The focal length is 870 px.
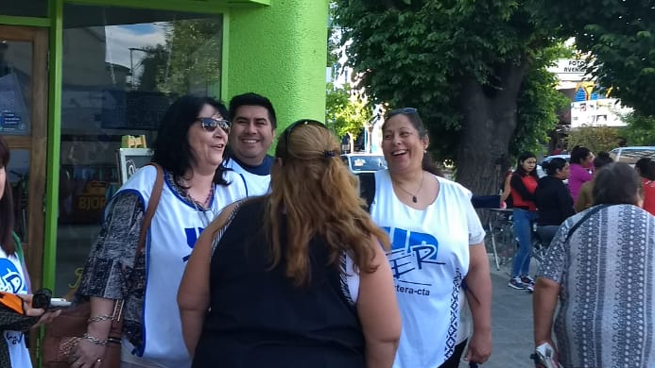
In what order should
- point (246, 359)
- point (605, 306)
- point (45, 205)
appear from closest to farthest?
1. point (246, 359)
2. point (605, 306)
3. point (45, 205)

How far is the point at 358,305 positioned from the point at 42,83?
148 inches

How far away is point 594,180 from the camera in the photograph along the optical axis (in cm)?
412

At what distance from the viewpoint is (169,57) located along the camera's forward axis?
598cm

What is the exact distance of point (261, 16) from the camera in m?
5.87

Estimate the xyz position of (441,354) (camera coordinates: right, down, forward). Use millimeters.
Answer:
(478, 712, 3677)

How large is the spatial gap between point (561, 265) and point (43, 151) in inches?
134

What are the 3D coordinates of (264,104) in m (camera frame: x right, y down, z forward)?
(-0.29, -0.37, 4.04)

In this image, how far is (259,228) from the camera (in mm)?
2551

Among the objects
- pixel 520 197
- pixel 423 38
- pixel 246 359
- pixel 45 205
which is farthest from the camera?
pixel 423 38

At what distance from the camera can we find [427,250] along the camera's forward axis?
3707mm

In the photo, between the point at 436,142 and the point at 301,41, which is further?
the point at 436,142

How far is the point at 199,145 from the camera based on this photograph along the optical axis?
3345 mm

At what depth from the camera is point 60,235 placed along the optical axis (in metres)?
5.74

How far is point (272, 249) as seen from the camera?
8.17 ft

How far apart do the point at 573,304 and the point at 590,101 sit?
128 feet

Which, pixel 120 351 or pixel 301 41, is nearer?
pixel 120 351

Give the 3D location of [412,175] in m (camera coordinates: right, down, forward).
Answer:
(0.38, -0.04, 3.92)

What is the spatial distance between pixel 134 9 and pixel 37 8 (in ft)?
2.05

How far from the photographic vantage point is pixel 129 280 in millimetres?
3195

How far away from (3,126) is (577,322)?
12.4 ft

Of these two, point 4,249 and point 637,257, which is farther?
point 637,257

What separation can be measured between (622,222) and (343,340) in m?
1.75
